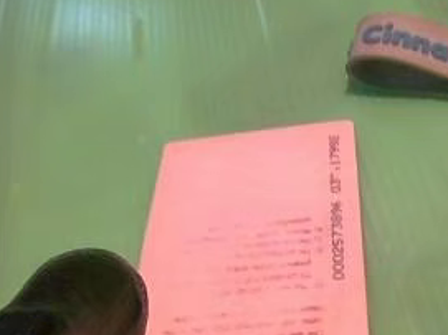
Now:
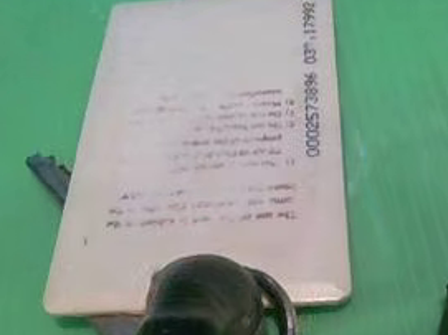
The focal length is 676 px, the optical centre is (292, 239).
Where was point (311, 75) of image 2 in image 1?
[336, 203]
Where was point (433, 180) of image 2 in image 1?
out of view
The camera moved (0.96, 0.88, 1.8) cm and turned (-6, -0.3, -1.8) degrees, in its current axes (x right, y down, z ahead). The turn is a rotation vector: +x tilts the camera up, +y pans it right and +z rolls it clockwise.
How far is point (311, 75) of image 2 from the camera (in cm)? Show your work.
In image 1: (336, 203)
Lens distortion: small
With the camera's turn undone = (336, 203) rotated by (6, 0.3, 1.8) degrees = (342, 133)
Parallax in y = 133 - 75 = 58 px
Pixels from centre = 133 - 239 = -106 px
Depth = (focal length * move down - pixels from centre * move ahead) / parallax = (676 * 0.88 - (-106) * 1.8) / 58 = (594.88 - (-190.8)) / 58 = 785.68 / 58 = 13.5 cm
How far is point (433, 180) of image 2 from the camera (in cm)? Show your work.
In image 1: out of view, so can't triangulate
Depth ≈ 13.1 cm
